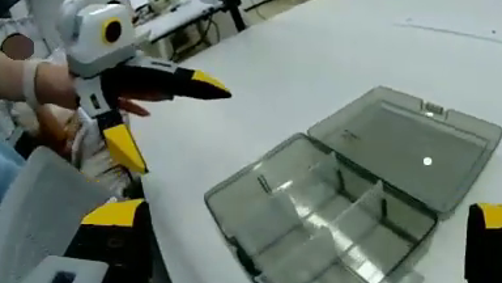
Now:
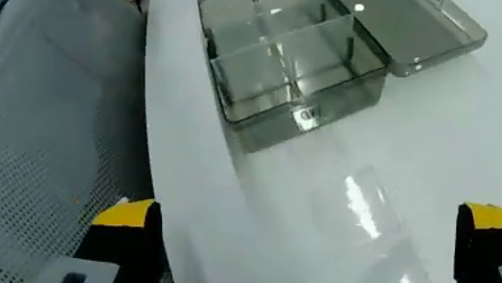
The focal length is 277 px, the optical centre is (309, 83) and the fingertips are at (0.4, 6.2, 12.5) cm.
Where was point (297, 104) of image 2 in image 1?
out of view
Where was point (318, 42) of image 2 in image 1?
[355, 214]
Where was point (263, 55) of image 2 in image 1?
[302, 246]
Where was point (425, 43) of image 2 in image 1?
[452, 168]
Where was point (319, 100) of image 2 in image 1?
out of view
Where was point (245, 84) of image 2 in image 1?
[289, 278]
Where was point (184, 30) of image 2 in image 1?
[206, 241]
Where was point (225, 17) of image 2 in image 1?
[241, 212]
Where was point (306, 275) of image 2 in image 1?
out of view
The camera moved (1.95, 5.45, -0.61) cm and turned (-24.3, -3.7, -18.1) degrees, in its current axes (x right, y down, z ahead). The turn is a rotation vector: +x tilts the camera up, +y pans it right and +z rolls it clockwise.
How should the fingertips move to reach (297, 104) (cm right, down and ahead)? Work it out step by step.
In image 1: out of view, so can't triangulate
Depth by eye ~ 16.2 cm
Right of the camera = (x - centre x) * depth / focal length = (297 - 309) * 16.2 / 277 = -0.7 cm
Down from the camera = (y - centre y) * depth / focal length = (104 - 83) * 16.2 / 277 = 1.2 cm
From the fingertips = (right, down, depth) - fingertips = (-0.7, 1.2, 16.2) - (0.4, 6.2, 12.5) = (-1.1, -5.0, 3.7) cm
Between the fingers? no
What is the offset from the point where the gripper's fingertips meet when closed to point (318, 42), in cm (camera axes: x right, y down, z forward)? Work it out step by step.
In image 1: (355, 214)
Lens distortion: too large to triangulate
Depth by eye ~ 21.0 cm
Right of the camera = (x - centre x) * depth / focal length = (318 - 309) * 21.0 / 277 = 0.7 cm
Down from the camera = (y - centre y) * depth / focal length = (42 - 83) * 21.0 / 277 = -3.1 cm
From the fingertips = (right, down, depth) - fingertips = (0.7, -3.1, 21.0) - (0.4, 6.2, 12.5) = (0.3, -9.3, 8.5) cm
Between the fingers? no
